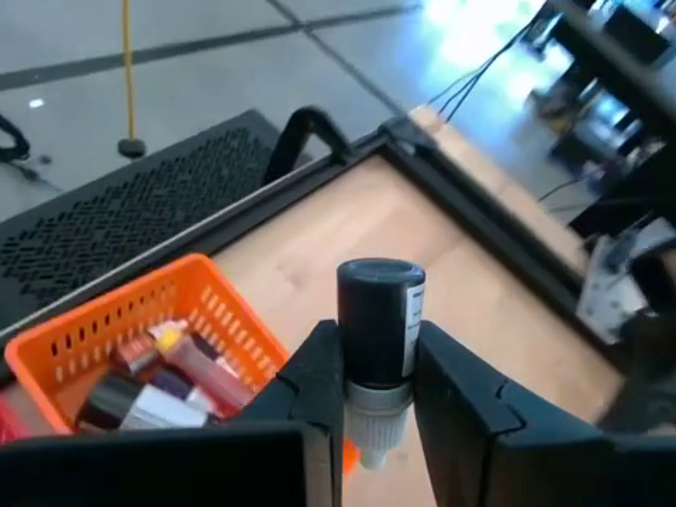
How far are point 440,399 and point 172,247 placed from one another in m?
0.271

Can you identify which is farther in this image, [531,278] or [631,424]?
[531,278]

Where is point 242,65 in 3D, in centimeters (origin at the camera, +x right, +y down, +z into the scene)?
(-41.6, -82.2, 199.4)

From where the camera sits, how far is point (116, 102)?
1.533 meters

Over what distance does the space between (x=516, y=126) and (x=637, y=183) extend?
2380 millimetres

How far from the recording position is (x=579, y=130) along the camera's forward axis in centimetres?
291.5

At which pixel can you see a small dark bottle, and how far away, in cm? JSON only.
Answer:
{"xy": [378, 302], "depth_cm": 8.9}

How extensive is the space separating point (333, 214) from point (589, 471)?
0.400m

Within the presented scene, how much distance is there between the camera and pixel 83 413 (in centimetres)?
22.4

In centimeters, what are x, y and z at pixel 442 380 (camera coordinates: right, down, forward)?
(1.8, 2.1, 7.6)

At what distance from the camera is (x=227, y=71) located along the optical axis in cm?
191.9

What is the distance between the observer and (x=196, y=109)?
1696 millimetres

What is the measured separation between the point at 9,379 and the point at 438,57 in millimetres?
3237

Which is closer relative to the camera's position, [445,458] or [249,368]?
[445,458]

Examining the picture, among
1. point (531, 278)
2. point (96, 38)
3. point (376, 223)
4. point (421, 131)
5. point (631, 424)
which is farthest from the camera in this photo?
point (96, 38)

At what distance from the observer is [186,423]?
0.234m

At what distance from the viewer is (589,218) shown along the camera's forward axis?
0.844m

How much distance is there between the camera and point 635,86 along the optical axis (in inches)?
30.57
